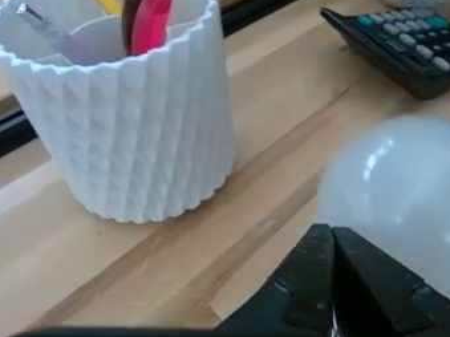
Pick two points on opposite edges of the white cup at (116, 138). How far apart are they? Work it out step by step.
Physical span: about 13.1 cm
Endpoints: (100, 7), (127, 220)
Span in the image = sqrt((127 - 100)^2 + (220 - 7)^2) = 215 px
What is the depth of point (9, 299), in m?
0.24
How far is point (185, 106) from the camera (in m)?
0.22
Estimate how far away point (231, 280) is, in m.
0.25
